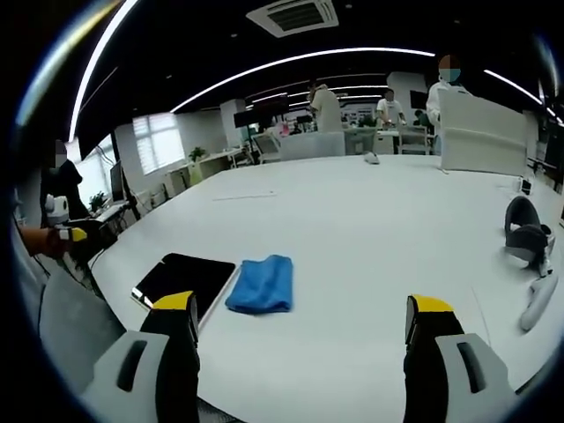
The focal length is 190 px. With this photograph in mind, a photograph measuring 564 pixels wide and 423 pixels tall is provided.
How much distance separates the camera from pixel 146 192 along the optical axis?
3.73 meters

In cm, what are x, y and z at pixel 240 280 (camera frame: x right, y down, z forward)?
(-8.7, 10.7, 27.6)

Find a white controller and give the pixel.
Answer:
(538, 302)

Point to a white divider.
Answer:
(480, 134)

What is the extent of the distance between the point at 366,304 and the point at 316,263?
0.12 metres

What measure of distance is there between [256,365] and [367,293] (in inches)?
6.94

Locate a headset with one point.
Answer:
[525, 236]

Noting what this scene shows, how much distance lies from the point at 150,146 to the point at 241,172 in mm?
4781

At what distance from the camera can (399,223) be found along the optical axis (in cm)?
36.4

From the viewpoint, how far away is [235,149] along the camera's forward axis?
4.04 m

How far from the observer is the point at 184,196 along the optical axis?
0.89 metres

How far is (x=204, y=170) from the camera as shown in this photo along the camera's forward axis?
12.325 feet

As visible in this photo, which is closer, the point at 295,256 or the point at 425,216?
the point at 295,256

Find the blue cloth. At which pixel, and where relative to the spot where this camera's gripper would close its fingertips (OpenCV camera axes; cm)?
[263,285], offset (-5.6, 4.8, 12.1)

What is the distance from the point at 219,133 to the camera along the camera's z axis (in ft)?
19.15

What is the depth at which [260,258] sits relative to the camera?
1.116 ft

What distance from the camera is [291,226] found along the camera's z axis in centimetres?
43.2

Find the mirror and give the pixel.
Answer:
(182, 278)

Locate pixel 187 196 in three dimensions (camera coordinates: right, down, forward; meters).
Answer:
(-0.575, -0.091, 0.878)

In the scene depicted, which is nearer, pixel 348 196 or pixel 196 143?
pixel 348 196

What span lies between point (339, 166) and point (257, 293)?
0.78 meters

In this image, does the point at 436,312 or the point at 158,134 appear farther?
the point at 158,134
